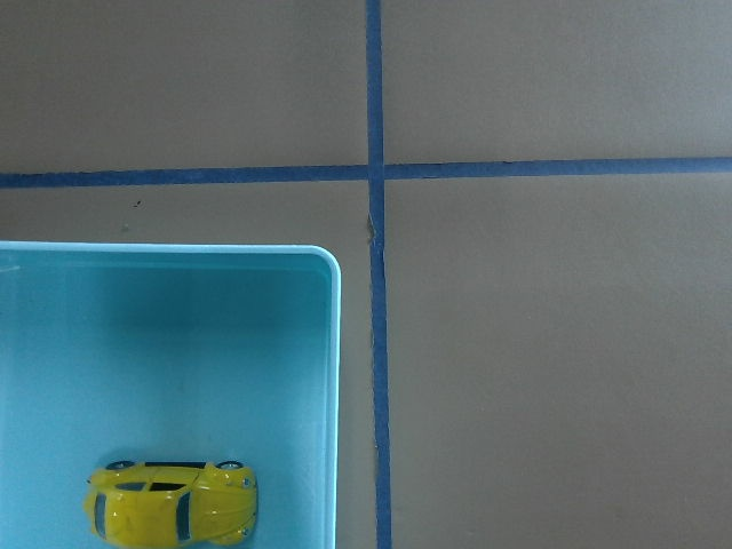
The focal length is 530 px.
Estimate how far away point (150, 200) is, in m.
0.35
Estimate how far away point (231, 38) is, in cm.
35.7
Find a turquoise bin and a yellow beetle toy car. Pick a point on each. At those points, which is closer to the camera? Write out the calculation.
Turquoise bin: at (335, 400), depth ≈ 35.5 cm
Yellow beetle toy car: at (172, 502), depth ≈ 31.5 cm
Comparison: 31.5 < 35.5
Closer to the camera: yellow beetle toy car
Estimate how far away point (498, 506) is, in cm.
35.6
